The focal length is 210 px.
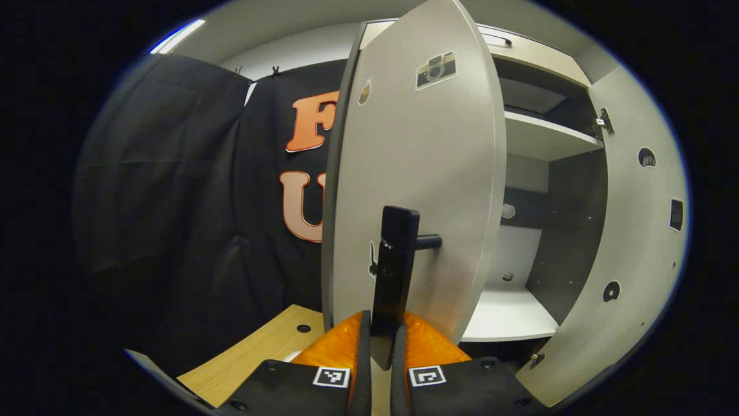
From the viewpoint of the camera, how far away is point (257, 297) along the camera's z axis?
78.9 cm

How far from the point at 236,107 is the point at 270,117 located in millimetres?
263

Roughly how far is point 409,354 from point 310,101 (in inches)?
32.51

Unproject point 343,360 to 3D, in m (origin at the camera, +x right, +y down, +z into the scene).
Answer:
(-0.012, 0.077, 0.068)

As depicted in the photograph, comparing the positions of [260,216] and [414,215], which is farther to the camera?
[260,216]

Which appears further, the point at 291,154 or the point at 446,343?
the point at 291,154

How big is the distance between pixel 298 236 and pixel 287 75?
0.790m

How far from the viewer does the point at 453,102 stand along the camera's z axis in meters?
0.096

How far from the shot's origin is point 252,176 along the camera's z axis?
28.63 inches

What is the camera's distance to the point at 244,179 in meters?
0.733

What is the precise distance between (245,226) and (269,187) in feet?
0.734

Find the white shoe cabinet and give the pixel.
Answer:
[532, 137]

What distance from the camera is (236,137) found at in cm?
73.0

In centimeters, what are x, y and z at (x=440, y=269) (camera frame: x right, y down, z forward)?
(4.1, 4.0, 10.9)

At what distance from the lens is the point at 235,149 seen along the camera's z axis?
73.4cm

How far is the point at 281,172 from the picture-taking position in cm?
69.9

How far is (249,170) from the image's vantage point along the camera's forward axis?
727 mm
